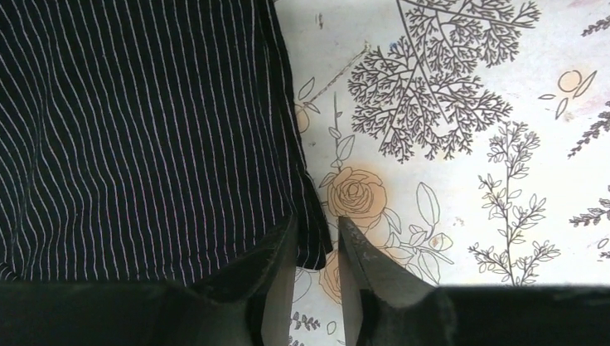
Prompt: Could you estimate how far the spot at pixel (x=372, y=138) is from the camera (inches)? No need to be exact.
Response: 6 inches

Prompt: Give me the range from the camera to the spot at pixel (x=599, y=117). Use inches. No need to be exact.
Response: 5 inches

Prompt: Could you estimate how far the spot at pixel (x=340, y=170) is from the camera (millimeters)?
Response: 153 millimeters

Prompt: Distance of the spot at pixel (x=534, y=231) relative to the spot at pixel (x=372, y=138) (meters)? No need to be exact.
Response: 0.08 meters

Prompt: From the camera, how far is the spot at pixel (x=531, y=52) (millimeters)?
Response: 120 millimeters

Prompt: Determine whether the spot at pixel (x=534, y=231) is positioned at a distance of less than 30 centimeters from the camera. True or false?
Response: true

